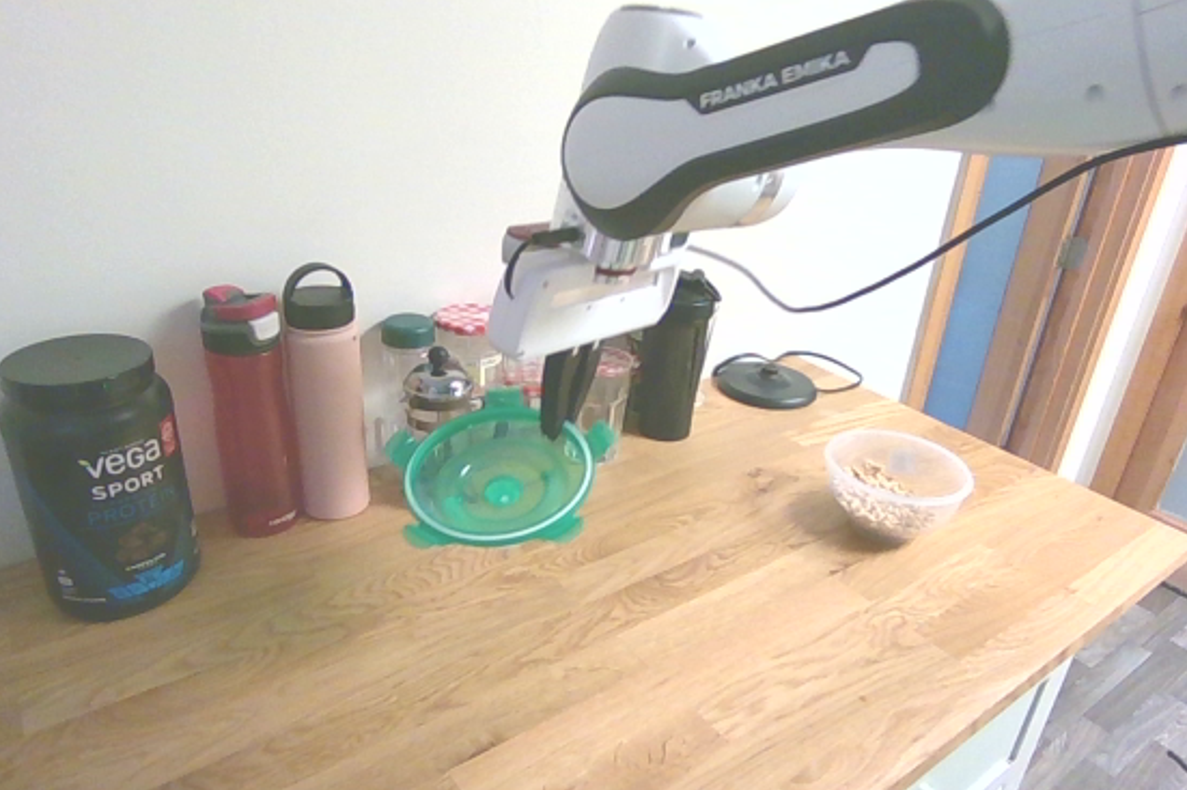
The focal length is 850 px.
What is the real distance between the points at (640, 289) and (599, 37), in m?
0.205
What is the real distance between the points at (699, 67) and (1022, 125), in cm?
23.2
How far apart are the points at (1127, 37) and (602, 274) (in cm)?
37.3
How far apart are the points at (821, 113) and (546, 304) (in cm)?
26.6
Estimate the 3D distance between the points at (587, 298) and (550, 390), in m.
0.106
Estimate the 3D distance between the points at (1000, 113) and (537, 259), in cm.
32.1
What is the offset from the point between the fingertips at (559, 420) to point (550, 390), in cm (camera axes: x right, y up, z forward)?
-0.7, 2.6, -2.1
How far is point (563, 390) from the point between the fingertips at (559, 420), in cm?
4.3
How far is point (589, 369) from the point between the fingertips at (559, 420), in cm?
5.9
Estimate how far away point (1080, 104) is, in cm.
39.1
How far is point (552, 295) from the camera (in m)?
0.640
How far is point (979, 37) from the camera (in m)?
0.383
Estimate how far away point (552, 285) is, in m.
0.629
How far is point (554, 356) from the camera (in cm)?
71.9
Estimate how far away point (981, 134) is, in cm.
41.1
